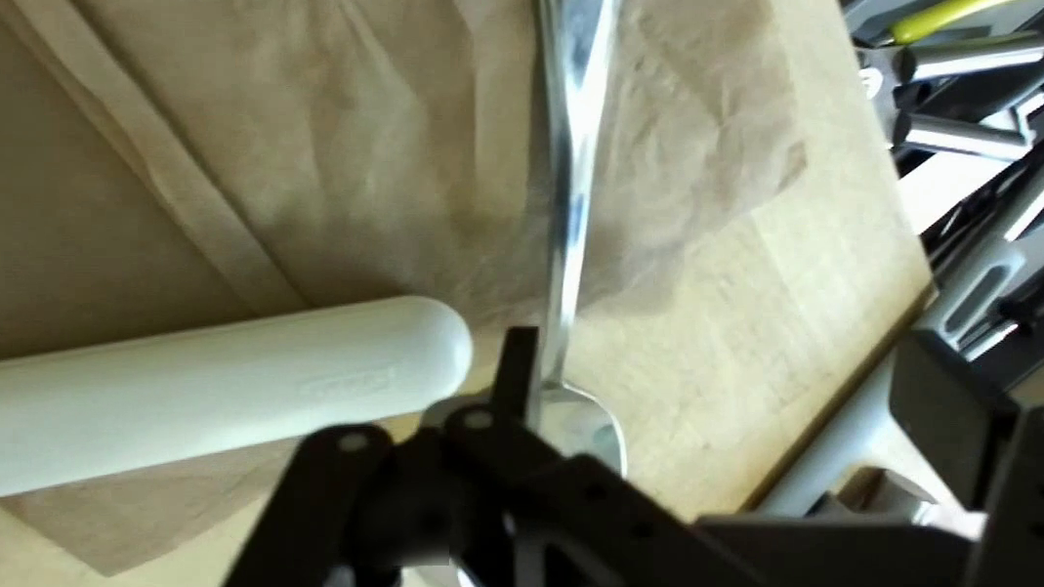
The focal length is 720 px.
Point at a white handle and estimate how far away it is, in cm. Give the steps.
Position in the image: (78, 414)
Edges: (196, 330), (216, 451)
Size in the image = sqrt((216 - 196)**2 + (451 - 330)**2) = 123 px
True size ~ 2.7 cm
Depth = focal length * true size / size in the image = 720 * 2.7 / 123 = 15.8 cm
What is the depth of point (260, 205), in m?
0.153
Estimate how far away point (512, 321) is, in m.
0.186
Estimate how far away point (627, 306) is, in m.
0.198
